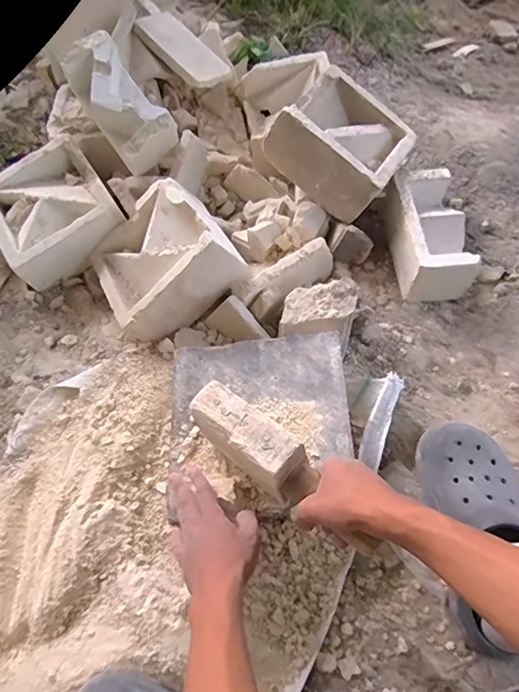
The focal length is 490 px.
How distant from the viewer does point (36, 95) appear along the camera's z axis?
3.726ft

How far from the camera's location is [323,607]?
1.979 feet

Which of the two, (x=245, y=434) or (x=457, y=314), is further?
(x=457, y=314)

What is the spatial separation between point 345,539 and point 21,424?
493mm

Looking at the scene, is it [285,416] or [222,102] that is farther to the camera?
[222,102]

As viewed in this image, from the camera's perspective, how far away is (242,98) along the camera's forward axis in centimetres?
101.6

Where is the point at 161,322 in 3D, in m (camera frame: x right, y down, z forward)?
(-0.153, -0.037, 0.763)

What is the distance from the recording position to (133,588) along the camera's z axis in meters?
0.581

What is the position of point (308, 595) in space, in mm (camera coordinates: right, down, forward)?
(61, 306, 603)

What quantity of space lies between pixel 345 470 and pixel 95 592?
0.338 metres

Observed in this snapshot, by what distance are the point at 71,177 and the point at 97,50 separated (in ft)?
0.681

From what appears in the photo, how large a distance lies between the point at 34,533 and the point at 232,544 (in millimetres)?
299

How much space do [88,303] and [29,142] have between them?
0.449 metres

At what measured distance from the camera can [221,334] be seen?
0.784 m

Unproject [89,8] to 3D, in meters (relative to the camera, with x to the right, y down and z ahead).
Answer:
(-0.322, -0.641, 0.931)

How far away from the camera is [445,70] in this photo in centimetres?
130.9

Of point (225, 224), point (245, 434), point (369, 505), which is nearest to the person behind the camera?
point (369, 505)

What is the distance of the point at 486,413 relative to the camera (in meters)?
0.718

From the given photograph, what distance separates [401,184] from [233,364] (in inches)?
16.08

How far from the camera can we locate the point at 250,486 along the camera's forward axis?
0.609 m

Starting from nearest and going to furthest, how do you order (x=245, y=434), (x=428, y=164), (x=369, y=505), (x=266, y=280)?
(x=369, y=505) < (x=245, y=434) < (x=266, y=280) < (x=428, y=164)

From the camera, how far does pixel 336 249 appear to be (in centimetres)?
83.1

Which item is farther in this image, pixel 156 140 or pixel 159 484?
pixel 156 140
